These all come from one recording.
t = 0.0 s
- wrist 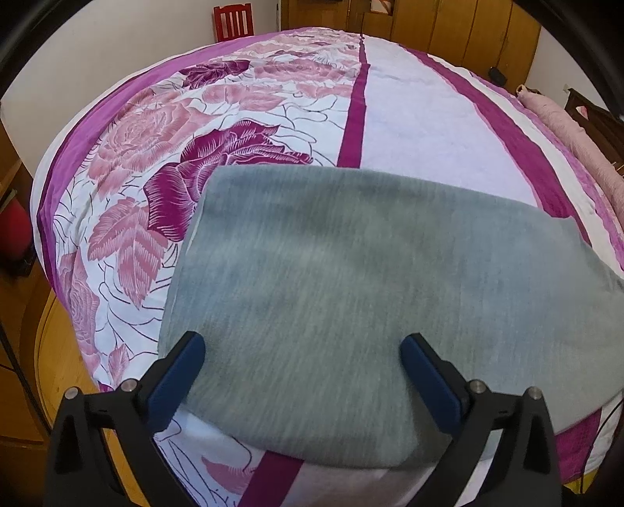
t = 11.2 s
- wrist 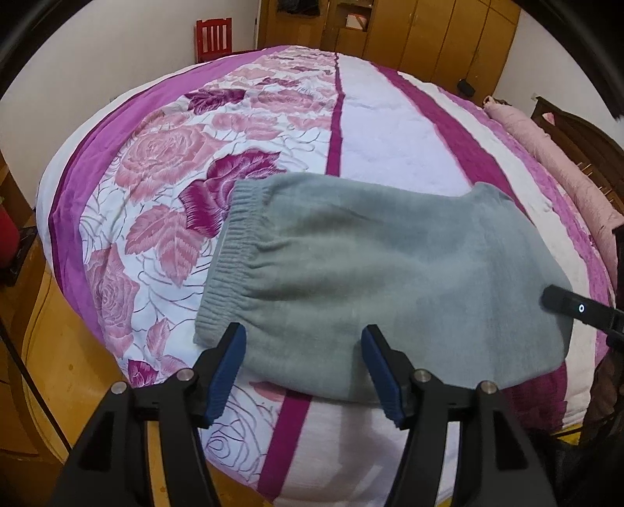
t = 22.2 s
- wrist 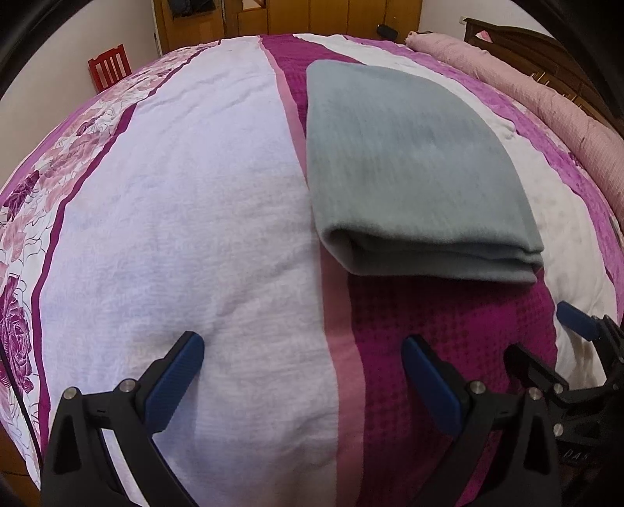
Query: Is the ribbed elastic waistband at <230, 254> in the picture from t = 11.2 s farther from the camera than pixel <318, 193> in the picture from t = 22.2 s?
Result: Yep
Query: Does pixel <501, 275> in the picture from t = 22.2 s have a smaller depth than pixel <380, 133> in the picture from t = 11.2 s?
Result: Yep
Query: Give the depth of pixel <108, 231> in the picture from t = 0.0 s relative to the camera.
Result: Approximately 138 millimeters
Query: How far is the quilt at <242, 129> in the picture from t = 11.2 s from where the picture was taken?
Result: Approximately 260 millimeters
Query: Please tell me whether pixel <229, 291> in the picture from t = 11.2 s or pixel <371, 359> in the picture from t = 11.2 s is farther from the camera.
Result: Pixel <229, 291> in the picture from t = 11.2 s
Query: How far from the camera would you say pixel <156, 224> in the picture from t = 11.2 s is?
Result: Approximately 191 millimeters
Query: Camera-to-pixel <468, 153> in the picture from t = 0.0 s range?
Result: Approximately 174 millimeters
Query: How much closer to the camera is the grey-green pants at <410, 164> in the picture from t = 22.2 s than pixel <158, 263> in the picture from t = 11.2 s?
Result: 80 millimeters
